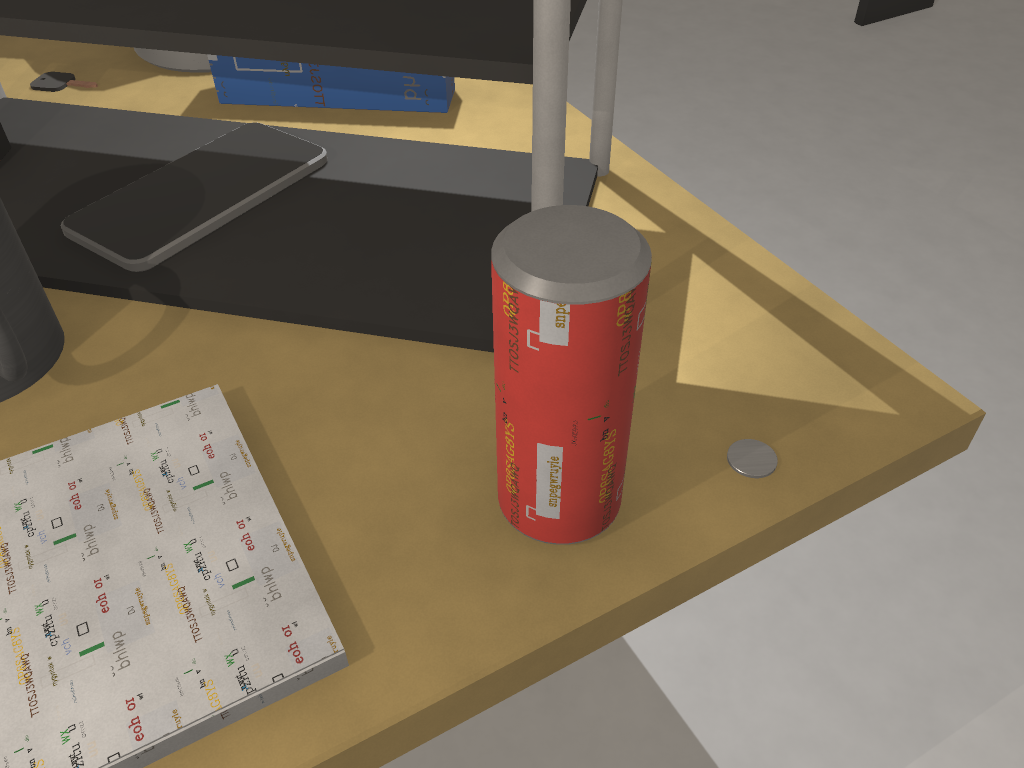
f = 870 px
Prompt: Which one is farther, camera-wise: the key seen at (58, 82) or the coin seen at (752, 458)? Reply in plain English.
Response: The key, by depth.

Prompt: How far is the can seen at (566, 367) from where the picture was taken? Reply in plain English.
Response: About 289 mm.

Prompt: Give me the direct distance from the coin seen at (752, 458) to the phone seen at (192, 196). Reply in plain English.
Response: Approximately 362 mm.

Prompt: What's the distance between the key seen at (58, 82) and the can seen at (566, 367)? Reply in plain English.
Response: About 579 mm apart.

Prompt: Which is nearer to us in this shot, the spot at pixel (97, 470) or the phone seen at (192, 196)? Reply in plain English.
Response: Going with the spot at pixel (97, 470).

